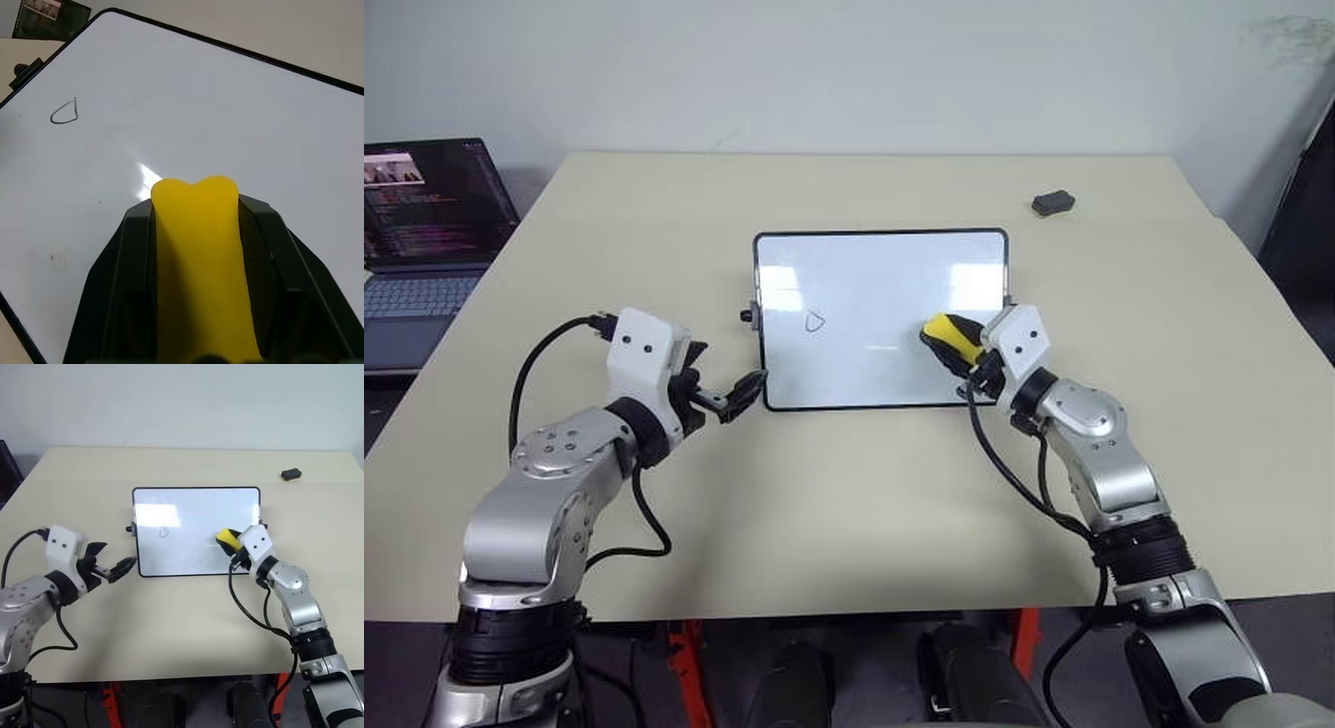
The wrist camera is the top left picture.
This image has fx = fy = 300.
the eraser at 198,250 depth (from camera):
9.0 cm
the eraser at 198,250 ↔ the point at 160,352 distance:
3.0 cm
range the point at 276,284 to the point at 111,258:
3.8 cm
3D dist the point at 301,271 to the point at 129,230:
4.2 cm
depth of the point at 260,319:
7.4 cm
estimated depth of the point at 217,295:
8.5 cm
